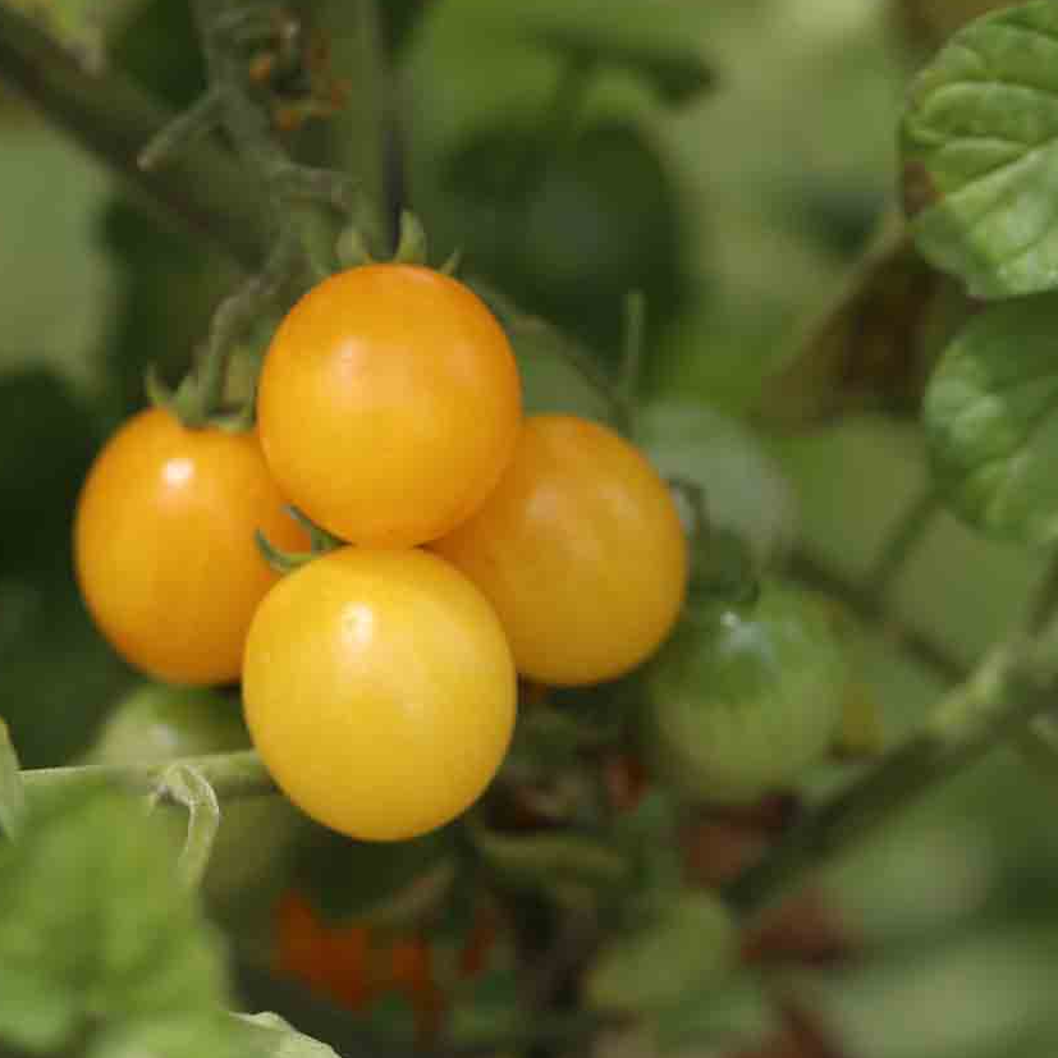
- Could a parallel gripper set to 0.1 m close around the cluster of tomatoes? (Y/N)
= Y
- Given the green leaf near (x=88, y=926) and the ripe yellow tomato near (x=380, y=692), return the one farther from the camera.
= ripe yellow tomato
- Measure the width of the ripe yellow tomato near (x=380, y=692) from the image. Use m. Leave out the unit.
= 0.025
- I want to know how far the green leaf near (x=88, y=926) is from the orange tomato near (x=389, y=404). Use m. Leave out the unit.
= 0.062
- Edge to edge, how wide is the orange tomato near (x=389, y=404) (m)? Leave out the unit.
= 0.024
